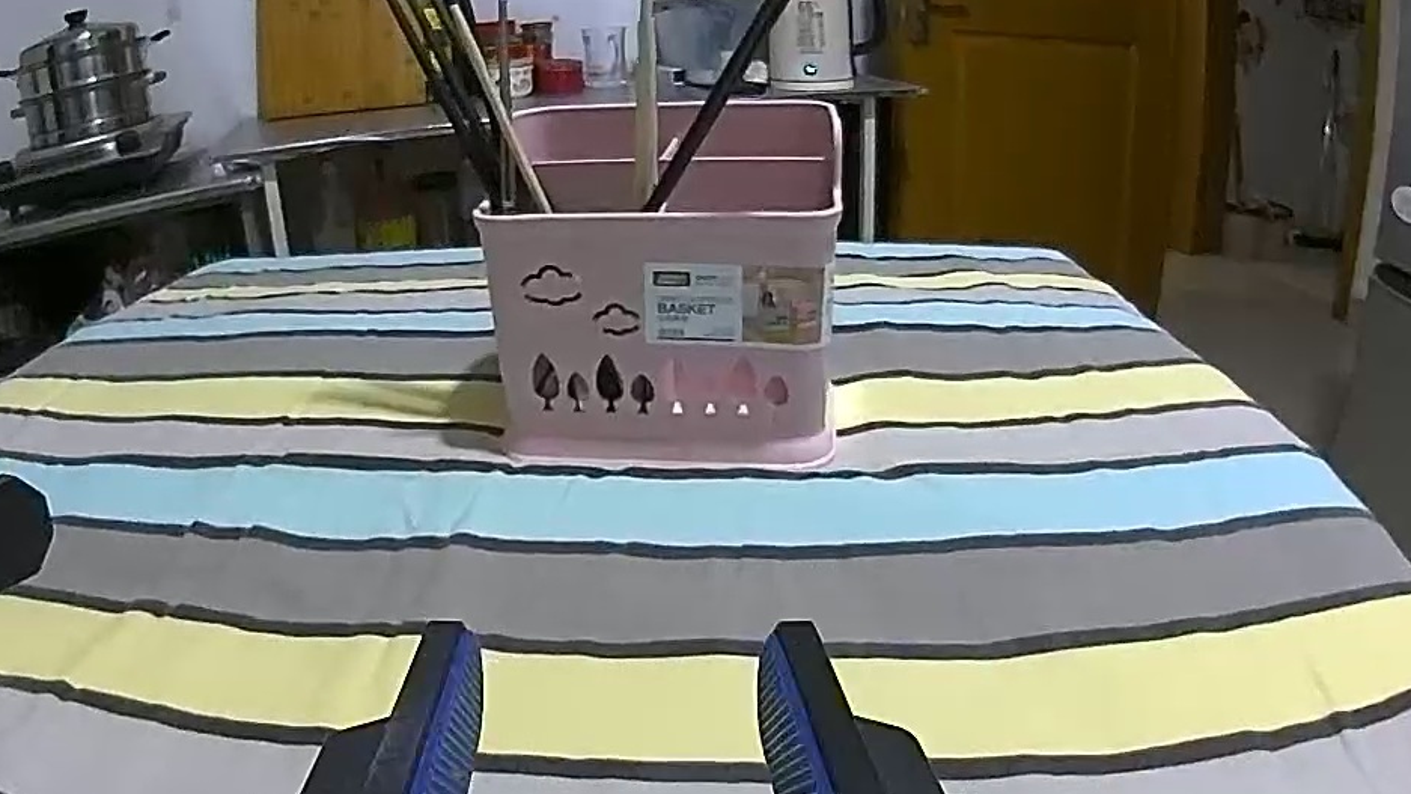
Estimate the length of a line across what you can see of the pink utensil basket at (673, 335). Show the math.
Physical size ≈ 13.8 cm
Opposite edges: (488, 276), (831, 285)
Size in pixels = √((831 − 488)² + (285 − 276)²) = 343 px
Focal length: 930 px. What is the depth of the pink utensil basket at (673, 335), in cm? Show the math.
Depth = focal length × physical size / size in pixels = 930 × 13.8 / 343 = 37.4 cm
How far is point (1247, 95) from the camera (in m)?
2.87
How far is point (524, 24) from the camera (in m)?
1.70
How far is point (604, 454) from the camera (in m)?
0.40
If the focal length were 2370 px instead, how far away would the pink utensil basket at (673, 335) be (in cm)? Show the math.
Depth = focal length × physical size / size in pixels = 2370 × 13.8 / 343 = 95.4 cm
